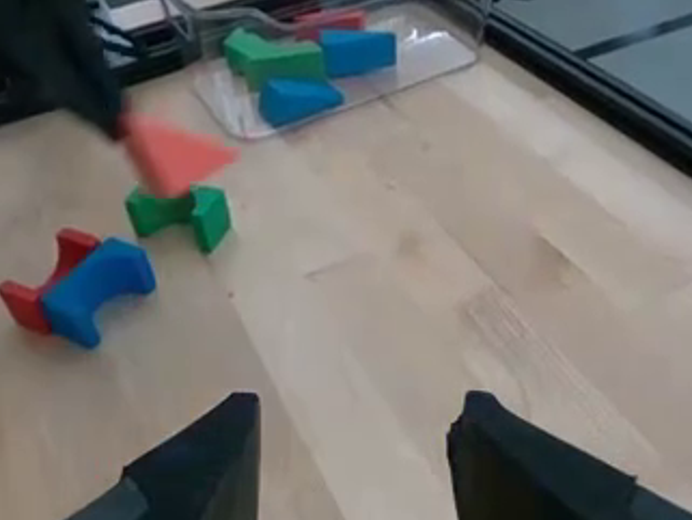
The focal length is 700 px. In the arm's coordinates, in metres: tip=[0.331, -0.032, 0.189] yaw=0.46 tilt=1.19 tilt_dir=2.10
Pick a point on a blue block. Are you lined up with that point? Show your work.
Blue block: at (80, 283)
Spot straight below the gripper: below the picture
Offset right in the picture ≈ -0.167 m
Offset up in the picture ≈ 0.233 m
Picture right, in the arm's axes = (cos(yaw), sin(yaw)) = (cos(0.46), sin(0.46)) = (0.896, 0.444)
Picture up, in the arm's axes = (-sin(yaw), cos(yaw)) = (-0.444, 0.896)
Move = offset right * picture right + offset up * picture up = -0.167 * (0.896, 0.444) + 0.233 * (-0.444, 0.896) = (-0.253, 0.135) m
Target = tip + move = (0.331, -0.032) + (-0.253, 0.135) = (0.078, 0.103) m
Length of the move = sqrt((-0.253)^2 + 0.135^2) = 0.287 m
Lined up (within 0.02 m)? 0.287 >= 0.02, so no
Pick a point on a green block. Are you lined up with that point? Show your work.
Green block: at (180, 214)
Spot straight below the gripper: below the picture
Offset right in the picture ≈ -0.122 m
Offset up in the picture ≈ 0.312 m
Picture right, in the arm's axes = (cos(yaw), sin(yaw)) = (cos(0.46), sin(0.46)) = (0.896, 0.444)
Picture up, in the arm's axes = (-sin(yaw), cos(yaw)) = (-0.444, 0.896)
Move = offset right * picture right + offset up * picture up = -0.122 * (0.896, 0.444) + 0.312 * (-0.444, 0.896) = (-0.248, 0.225) m
Target = tip + move = (0.331, -0.032) + (-0.248, 0.225) = (0.083, 0.193) m
Length of the move = sqrt((-0.248)^2 + 0.225^2) = 0.335 m
Lined up (within 0.02 m)? 0.335 >= 0.02, so no
